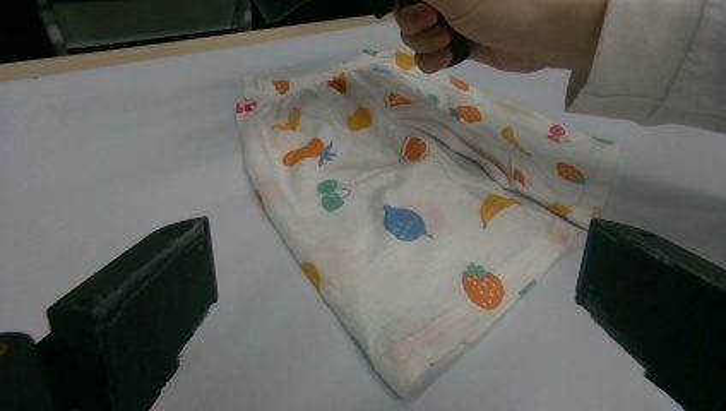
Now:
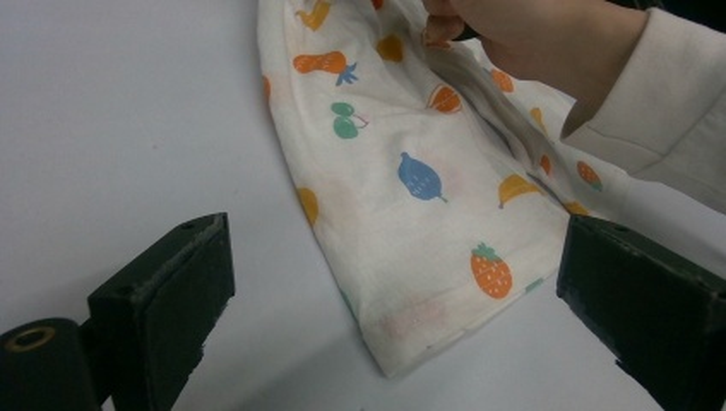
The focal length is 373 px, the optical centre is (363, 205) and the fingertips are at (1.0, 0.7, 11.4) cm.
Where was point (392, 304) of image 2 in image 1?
[394, 336]
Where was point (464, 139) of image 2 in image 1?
[439, 177]
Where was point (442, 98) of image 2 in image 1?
[411, 148]
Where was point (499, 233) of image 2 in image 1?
[486, 251]
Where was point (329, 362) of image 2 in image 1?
[346, 394]
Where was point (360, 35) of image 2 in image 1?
[330, 119]
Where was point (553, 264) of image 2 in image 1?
[544, 265]
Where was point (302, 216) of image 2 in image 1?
[310, 285]
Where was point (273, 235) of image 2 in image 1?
[287, 306]
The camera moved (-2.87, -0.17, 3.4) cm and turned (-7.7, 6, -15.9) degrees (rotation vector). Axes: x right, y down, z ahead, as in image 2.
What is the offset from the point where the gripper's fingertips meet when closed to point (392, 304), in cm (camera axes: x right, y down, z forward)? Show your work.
In image 1: (394, 336)
Lens distortion: small
Corrected for the turn = (394, 336) rotated by (7.7, -6, 15.9) degrees = (326, 281)
Parallax in x = 326 − 392 = -66 px
Pixels from centre = 326 − 363 = -37 px
Depth = (focal length × move right − pixels from centre × move ahead) / parallax = (373 × (-2.87) − (-37) × 3.4) / (-66) = (-1070.51 − (-125.8)) / (-66) = -944.71 / (-66) = 14.3 cm
Right of the camera = (x − centre x) × depth / focal length = (392 − 363) × 14.3 / 373 = 1.1 cm
Down from the camera = (y − centre y) × depth / focal length = (304 − 205) × 14.3 / 373 = 3.8 cm
From the fingertips = (right, down, depth) − fingertips = (1.1, 3.8, 14.3) − (1.0, 0.7, 11.4) = (0.1, 3.1, 2.9) cm
Between the fingers? no
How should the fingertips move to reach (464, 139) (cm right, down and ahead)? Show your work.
In image 1: (439, 177)
Lens distortion: small
Corrected for the turn = (439, 177) rotated by (7.7, -6, 15.9) degrees = (412, 144)
Parallax in x = 412 − 464 = -52 px
Pixels from centre = 412 − 363 = 49 px
Depth = (focal length × move right − pixels from centre × move ahead) / parallax = (373 × (-2.87) − 49 × 3.4) / (-52) = (-1070.51 − 166.6) / (-52) = -1237.11 / (-52) = 23.8 cm
Right of the camera = (x − centre x) × depth / focal length = (464 − 363) × 23.8 / 373 = 6.4 cm
Down from the camera = (y − centre y) × depth / focal length = (139 − 205) × 23.8 / 373 = -4.2 cm
From the fingertips = (right, down, depth) − fingertips = (6.4, -4.2, 23.8) − (1.0, 0.7, 11.4) = (5.4, -4.9, 12.4) cm
Between the fingers? no
